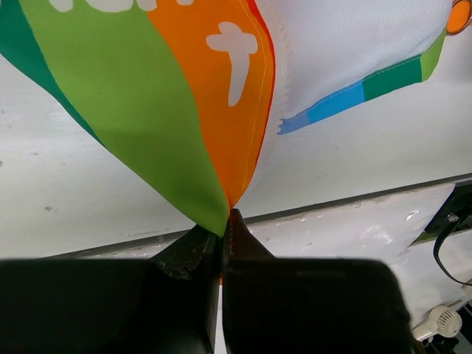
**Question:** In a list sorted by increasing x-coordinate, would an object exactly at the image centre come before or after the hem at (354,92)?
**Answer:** Before

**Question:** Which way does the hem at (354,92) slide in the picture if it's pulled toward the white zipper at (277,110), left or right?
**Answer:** Left

